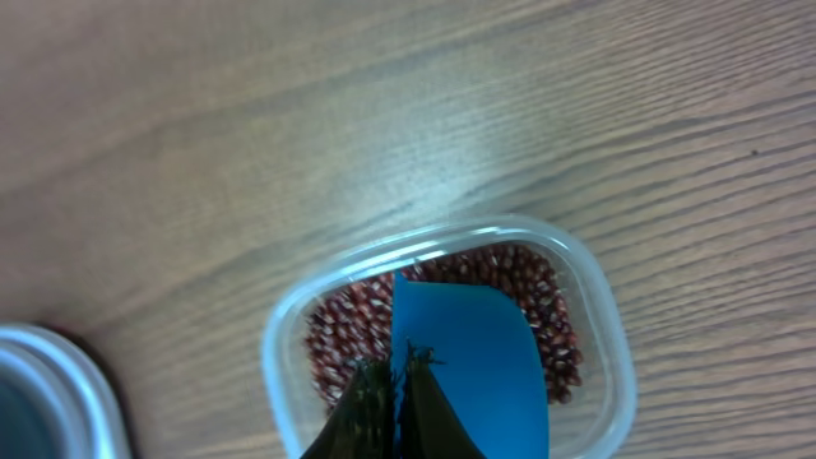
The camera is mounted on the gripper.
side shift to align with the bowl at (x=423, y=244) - right by 0.8 cm
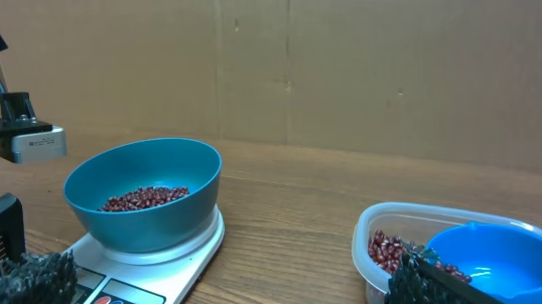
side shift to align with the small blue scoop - right by 23.0 cm
